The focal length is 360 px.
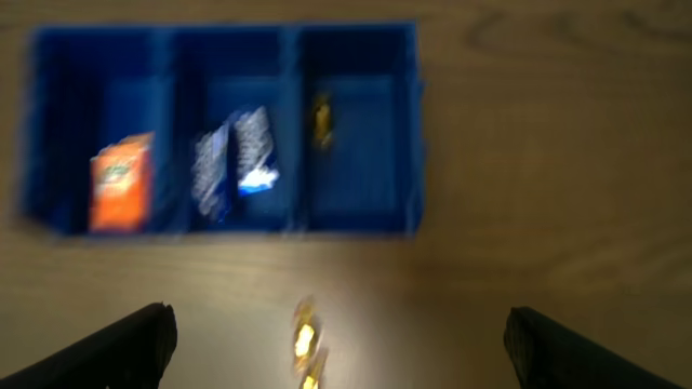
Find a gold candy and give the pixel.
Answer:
(321, 120)

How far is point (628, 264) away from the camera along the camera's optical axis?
34.4cm

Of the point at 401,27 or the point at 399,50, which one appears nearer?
the point at 401,27

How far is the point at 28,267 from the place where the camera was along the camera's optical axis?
327mm

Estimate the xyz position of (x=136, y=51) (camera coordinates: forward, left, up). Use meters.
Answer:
(0.296, 0.175, 0.124)

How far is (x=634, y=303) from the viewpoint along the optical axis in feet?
1.114

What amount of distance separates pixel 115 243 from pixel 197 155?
122 millimetres

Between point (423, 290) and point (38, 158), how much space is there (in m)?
0.333

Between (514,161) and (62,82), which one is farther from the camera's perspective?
(514,161)

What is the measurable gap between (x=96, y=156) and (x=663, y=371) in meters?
0.564

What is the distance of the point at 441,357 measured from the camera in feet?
1.078

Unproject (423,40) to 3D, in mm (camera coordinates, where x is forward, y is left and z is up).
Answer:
(366, -82, 163)

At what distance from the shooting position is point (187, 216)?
292 mm

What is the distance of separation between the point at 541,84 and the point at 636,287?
221 millimetres

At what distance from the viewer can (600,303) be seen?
1.111ft

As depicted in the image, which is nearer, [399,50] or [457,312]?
[399,50]

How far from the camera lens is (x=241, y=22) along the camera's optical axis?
14.24 inches

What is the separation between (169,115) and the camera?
266mm
